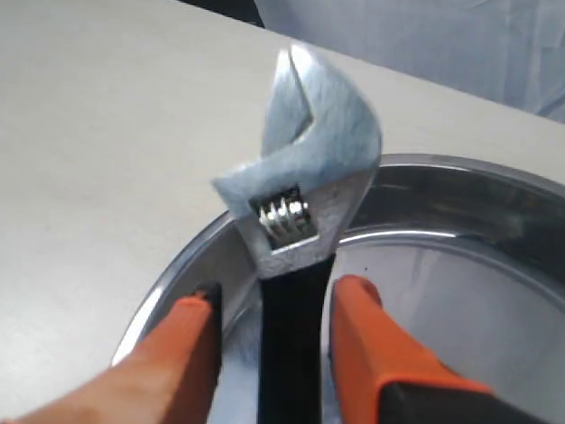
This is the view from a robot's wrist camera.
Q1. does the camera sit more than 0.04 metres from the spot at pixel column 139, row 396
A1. yes

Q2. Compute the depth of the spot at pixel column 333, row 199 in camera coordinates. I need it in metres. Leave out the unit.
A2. 0.098

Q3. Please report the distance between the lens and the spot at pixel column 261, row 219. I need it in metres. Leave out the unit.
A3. 0.098

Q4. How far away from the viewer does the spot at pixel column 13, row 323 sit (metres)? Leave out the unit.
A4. 0.227

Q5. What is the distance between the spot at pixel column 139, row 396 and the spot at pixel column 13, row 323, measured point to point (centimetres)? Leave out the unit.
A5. 19.9

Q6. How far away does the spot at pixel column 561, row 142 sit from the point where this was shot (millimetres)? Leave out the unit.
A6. 264

